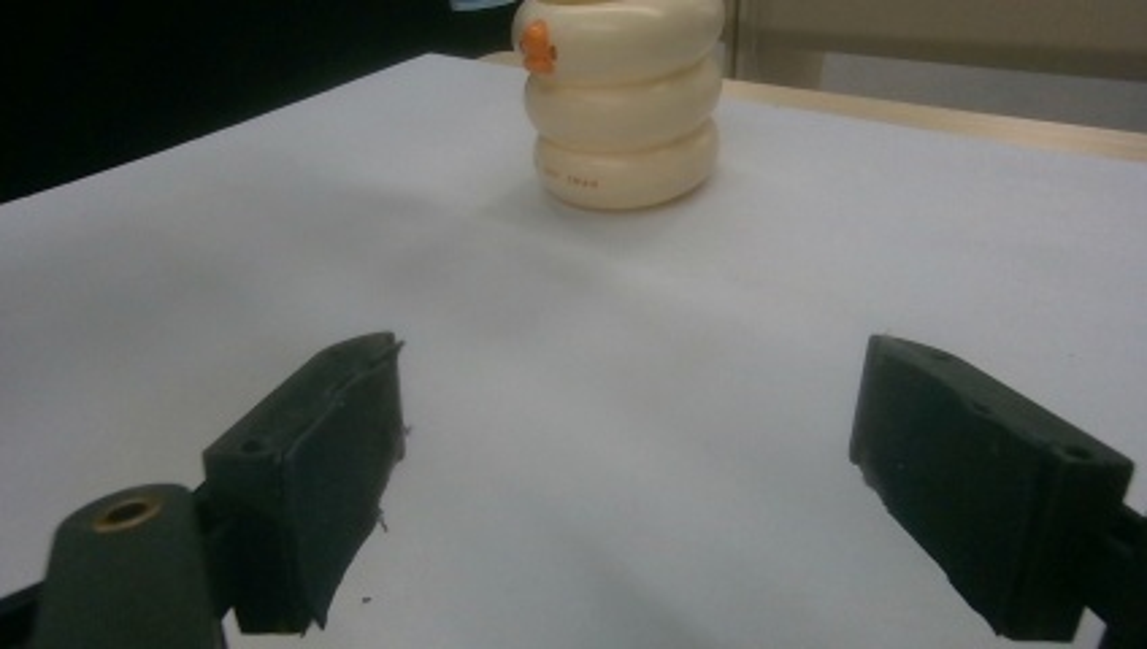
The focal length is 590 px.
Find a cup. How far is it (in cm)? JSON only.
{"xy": [623, 114], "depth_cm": 27.0}
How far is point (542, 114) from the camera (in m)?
0.292
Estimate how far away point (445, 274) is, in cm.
28.2
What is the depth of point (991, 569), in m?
0.071
